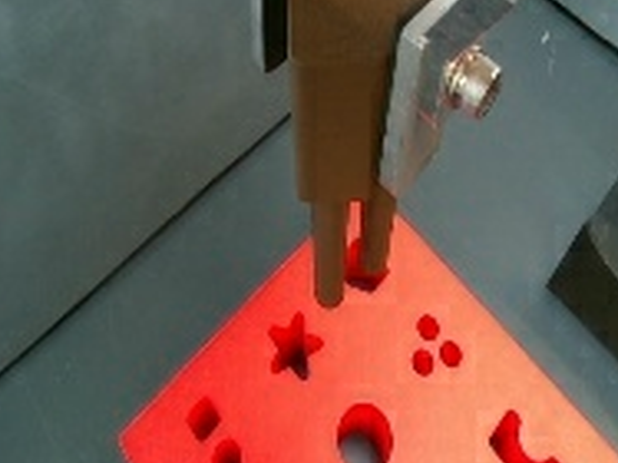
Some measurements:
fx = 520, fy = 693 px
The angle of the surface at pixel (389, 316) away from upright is 89°.
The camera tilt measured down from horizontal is 59°.
